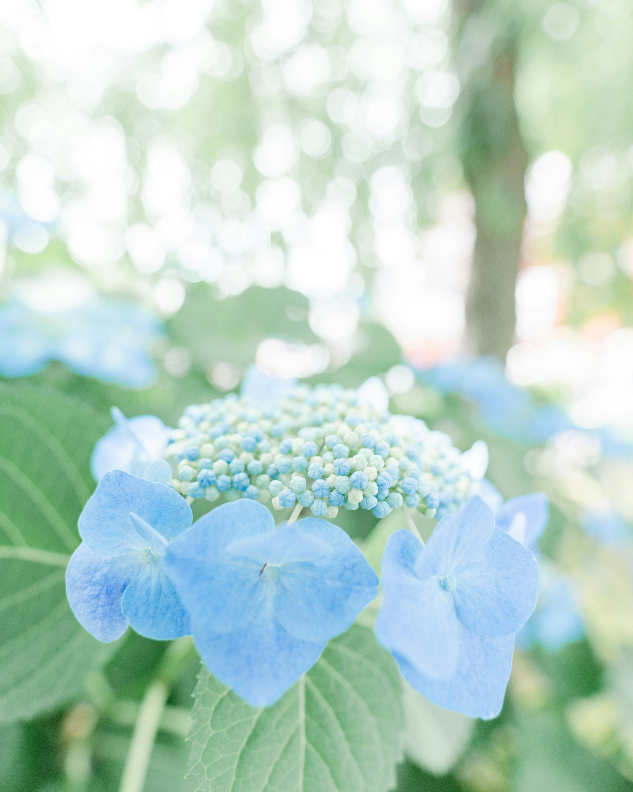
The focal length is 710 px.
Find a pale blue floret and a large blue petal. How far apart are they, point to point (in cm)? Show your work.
Pale blue floret: at (457, 608), depth ≈ 14.5 cm
Large blue petal: at (415, 611), depth ≈ 13.4 cm
Offset in the image plane ≈ 1.0 cm
Depth offset = 14.5 - 13.4 = 1.1 cm
Distance = √(offset in the image plane² + depth offset²) = √(1.0² + 1.1²) = 1.5 cm
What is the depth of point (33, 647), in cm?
19.5
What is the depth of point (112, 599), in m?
0.145
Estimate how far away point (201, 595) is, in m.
0.130
